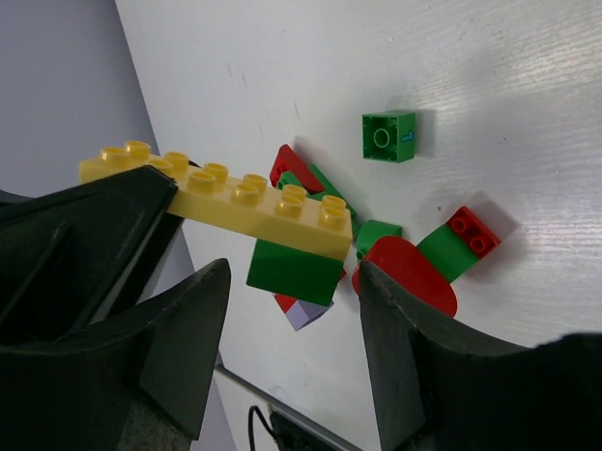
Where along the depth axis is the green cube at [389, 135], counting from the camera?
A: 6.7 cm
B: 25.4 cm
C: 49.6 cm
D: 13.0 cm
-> B
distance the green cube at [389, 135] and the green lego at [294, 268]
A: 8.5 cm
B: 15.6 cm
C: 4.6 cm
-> B
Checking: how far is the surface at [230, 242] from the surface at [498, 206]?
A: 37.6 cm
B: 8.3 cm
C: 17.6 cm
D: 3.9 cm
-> A
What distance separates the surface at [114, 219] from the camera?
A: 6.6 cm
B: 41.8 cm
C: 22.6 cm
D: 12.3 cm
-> D
